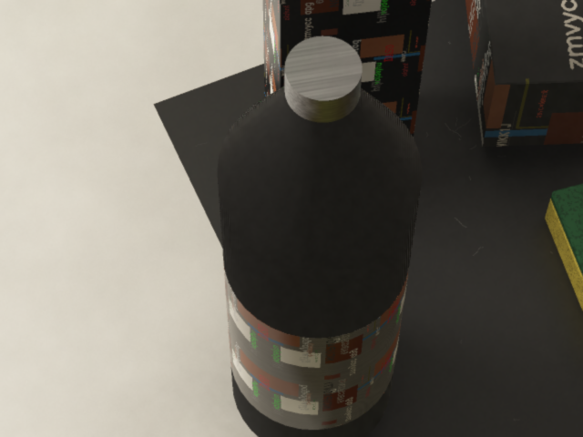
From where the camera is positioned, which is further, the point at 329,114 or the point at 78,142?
the point at 78,142

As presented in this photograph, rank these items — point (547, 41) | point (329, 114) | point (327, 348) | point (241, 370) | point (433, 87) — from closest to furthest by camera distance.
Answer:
point (329, 114)
point (327, 348)
point (241, 370)
point (547, 41)
point (433, 87)

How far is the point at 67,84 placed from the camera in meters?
1.003

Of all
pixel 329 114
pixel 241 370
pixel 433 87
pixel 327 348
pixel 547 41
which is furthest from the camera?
pixel 433 87

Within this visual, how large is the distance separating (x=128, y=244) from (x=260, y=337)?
0.199 metres

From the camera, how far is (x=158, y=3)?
1.032m

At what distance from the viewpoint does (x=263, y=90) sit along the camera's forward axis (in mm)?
1000

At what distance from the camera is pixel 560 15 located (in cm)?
94.4

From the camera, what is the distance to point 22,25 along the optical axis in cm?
102.4

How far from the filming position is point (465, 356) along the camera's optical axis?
91.7 centimetres

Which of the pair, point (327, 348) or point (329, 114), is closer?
point (329, 114)

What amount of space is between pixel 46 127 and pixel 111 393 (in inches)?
7.07

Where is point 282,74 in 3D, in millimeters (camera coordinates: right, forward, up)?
(-4, 842, 74)

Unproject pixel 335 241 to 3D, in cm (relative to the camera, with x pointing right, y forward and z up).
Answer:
(1.8, 67.9, -1.0)

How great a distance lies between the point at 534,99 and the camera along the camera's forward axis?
937mm

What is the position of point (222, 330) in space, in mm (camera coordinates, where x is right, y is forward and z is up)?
(-39, 924, -63)

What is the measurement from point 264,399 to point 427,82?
26.1 centimetres

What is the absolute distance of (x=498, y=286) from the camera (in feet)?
3.076

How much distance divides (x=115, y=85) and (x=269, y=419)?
10.04 inches

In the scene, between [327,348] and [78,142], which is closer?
[327,348]

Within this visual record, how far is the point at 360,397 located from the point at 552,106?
224mm

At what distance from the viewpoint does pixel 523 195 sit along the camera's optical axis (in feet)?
3.170

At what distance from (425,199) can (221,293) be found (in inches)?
5.25
